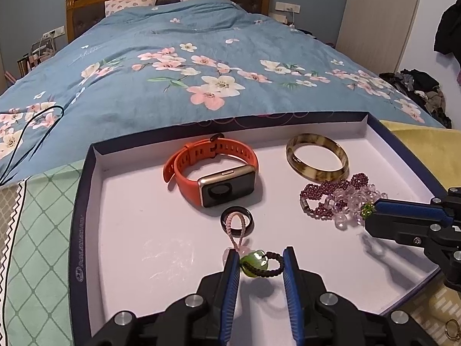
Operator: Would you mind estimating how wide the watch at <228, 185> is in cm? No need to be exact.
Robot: 6 cm
